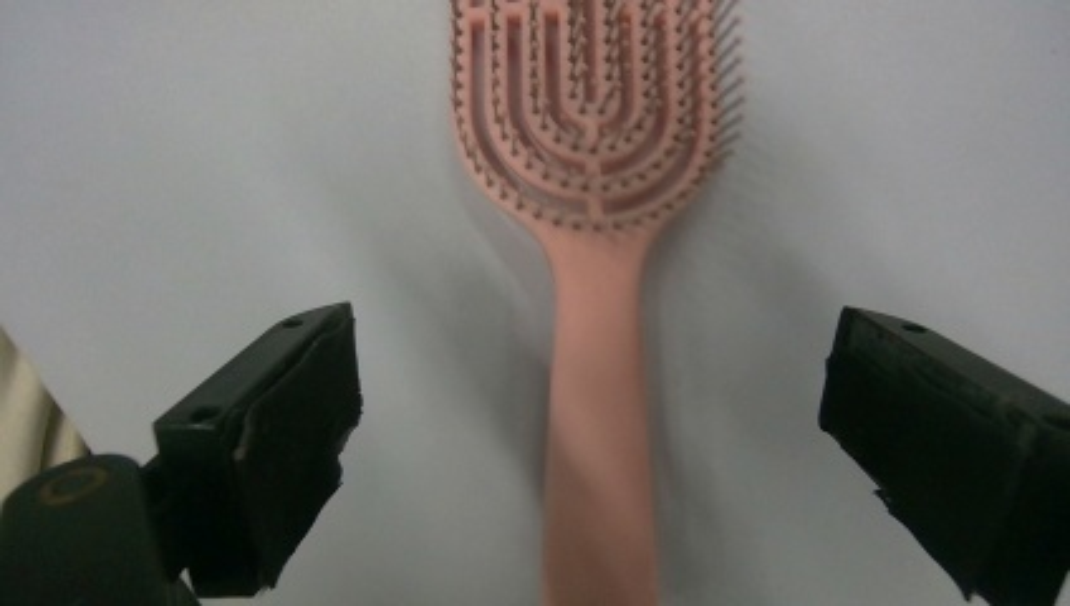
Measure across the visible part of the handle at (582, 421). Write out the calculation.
Actual size ≈ 2.3 cm
Opposite edges: (548, 421), (647, 421)
Apparent size = 647 - 548 = 99 px
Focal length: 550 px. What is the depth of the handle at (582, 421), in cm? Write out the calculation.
Depth = focal length × actual size / apparent size = 550 × 2.3 / 99 = 12.8 cm
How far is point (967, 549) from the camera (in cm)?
6.6
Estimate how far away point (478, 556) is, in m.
0.15
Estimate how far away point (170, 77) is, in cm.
14.6
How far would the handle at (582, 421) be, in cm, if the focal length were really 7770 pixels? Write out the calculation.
Depth = focal length × actual size / apparent size = 7770 × 2.3 / 99 = 180.5 cm
